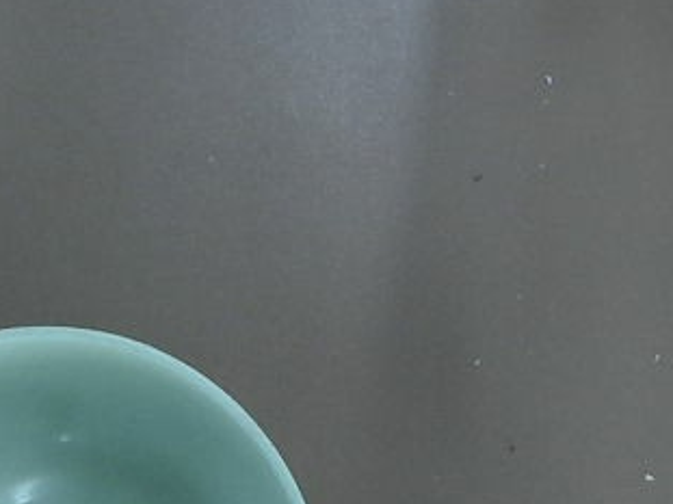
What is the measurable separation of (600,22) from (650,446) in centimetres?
14.2

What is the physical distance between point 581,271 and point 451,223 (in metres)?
0.044

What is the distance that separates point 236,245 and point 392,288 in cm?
5.0

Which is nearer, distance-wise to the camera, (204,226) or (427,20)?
(204,226)

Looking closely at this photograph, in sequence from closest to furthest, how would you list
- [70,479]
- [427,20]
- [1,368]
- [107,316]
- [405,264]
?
1. [1,368]
2. [70,479]
3. [107,316]
4. [405,264]
5. [427,20]

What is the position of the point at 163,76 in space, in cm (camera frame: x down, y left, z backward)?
(-5.7, 5.6, -31.9)

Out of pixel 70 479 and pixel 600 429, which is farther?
pixel 600 429

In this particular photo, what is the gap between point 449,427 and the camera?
0.308m

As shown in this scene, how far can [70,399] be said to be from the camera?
10.19 inches

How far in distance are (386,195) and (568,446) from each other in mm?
94

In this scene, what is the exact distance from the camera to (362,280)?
0.314 meters

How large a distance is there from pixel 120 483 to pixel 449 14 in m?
0.187

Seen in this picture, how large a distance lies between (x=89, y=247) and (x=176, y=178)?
0.115 ft

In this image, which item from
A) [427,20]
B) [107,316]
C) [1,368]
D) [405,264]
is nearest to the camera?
[1,368]

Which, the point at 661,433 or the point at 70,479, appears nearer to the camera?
the point at 70,479

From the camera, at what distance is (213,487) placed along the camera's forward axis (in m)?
0.262

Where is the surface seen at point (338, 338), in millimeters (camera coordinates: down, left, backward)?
(27, 0, -308)

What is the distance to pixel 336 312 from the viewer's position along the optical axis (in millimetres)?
310

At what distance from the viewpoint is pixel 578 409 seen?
317 mm

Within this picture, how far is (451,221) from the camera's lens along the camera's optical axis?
1.064ft

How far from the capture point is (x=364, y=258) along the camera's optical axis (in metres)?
0.316

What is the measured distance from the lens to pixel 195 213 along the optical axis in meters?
0.310

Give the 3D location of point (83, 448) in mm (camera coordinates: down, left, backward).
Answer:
(55, 70, -273)
